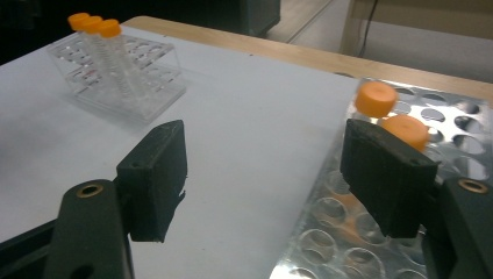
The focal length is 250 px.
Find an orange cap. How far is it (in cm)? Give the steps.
Position in the image: (376, 100)
Endpoints: (358, 91), (392, 107)
Size in the image = √((392 − 358)² + (107 − 91)²) = 38 px
Physical size ≈ 1.9 cm
Distance = focal length × physical size / size in the image = 250 × 1.9 / 38 = 12.5 cm
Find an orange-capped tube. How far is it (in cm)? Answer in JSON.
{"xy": [76, 19], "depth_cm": 26.5}
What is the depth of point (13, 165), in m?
0.288
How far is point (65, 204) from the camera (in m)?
0.063
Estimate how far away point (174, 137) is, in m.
0.089
